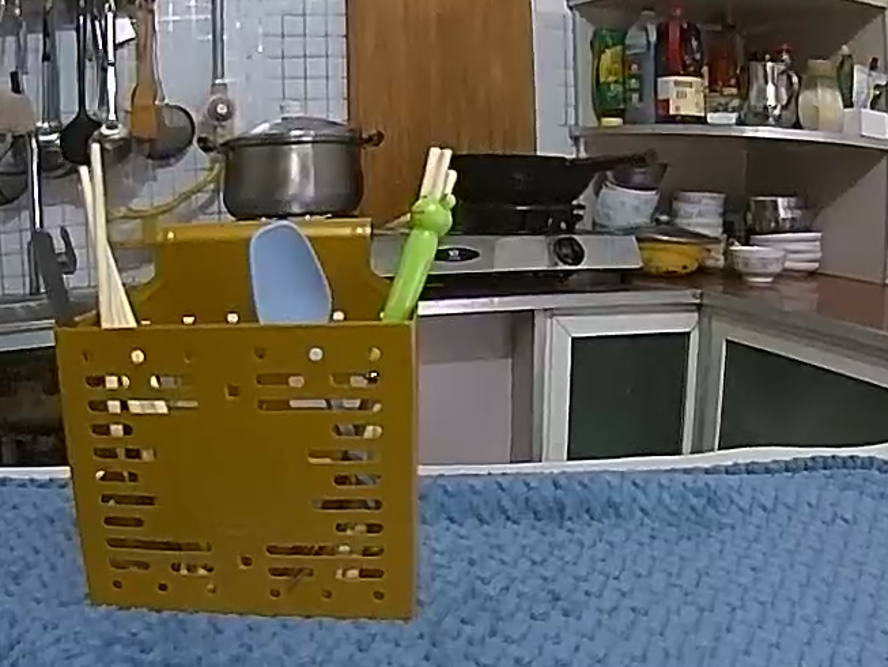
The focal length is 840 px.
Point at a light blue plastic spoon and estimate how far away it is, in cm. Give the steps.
Location: (290, 275)
Endpoints: (285, 222), (294, 324)
Apparent size = √((294 - 285)² + (324 - 222)²) = 102 px
True size ≈ 4.1 cm
Depth = focal length × true size / apparent size = 840 × 4.1 / 102 = 33.8 cm
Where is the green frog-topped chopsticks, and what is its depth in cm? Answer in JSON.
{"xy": [419, 255], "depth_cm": 36.6}
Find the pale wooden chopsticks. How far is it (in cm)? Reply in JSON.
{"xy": [105, 264], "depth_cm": 37.8}
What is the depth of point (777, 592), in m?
0.364
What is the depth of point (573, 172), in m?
1.404
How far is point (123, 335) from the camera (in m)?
0.327
